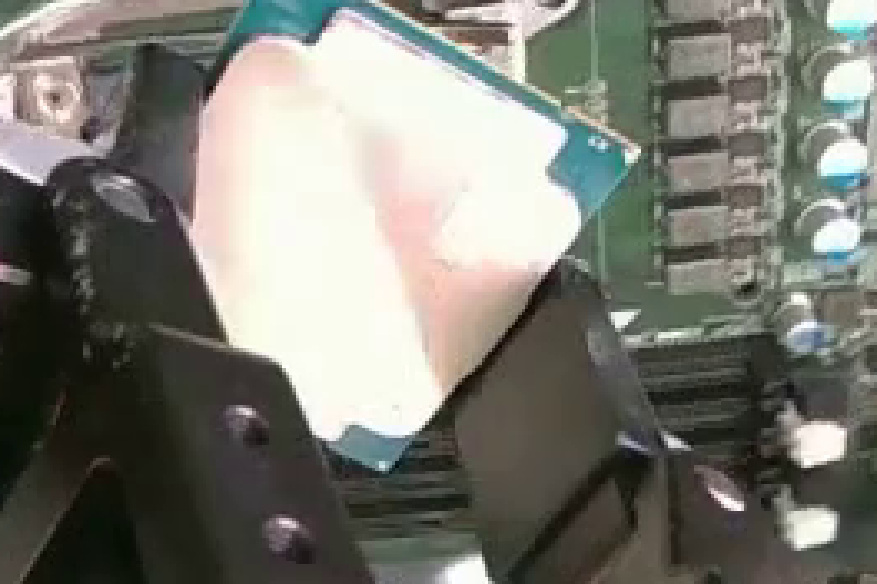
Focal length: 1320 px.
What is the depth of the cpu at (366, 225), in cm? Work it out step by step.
Actual span ≈ 4.2 cm
Opposite edges: (202, 123), (515, 318)
Span in pixels = √((515 - 202)² + (318 - 123)²) = 369 px
Distance = focal length · actual span / span in pixels = 1320 · 4.2 / 369 = 15.0 cm
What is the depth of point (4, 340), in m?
0.11
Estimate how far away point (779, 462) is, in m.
0.24
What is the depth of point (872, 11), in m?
0.20
